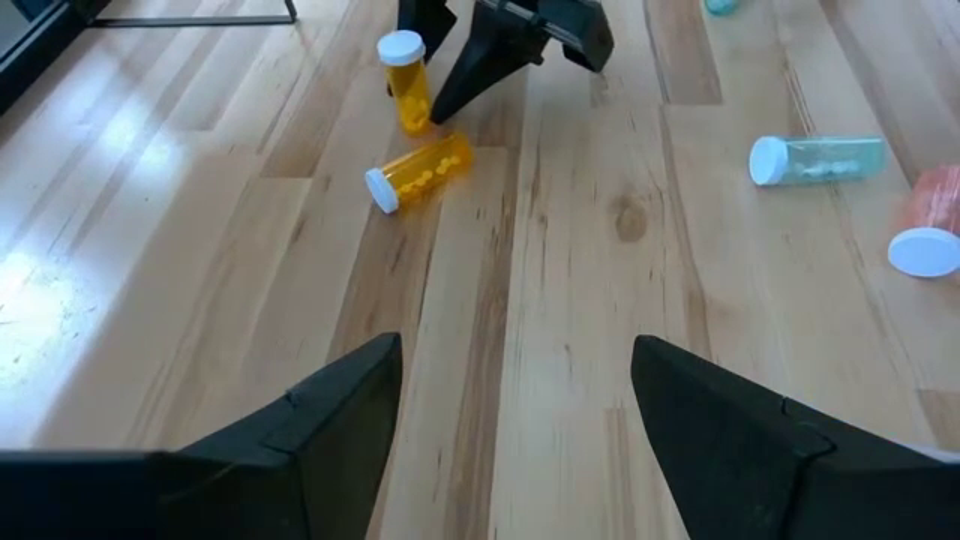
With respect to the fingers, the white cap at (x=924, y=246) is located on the right.
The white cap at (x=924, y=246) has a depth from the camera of 23.1 cm.
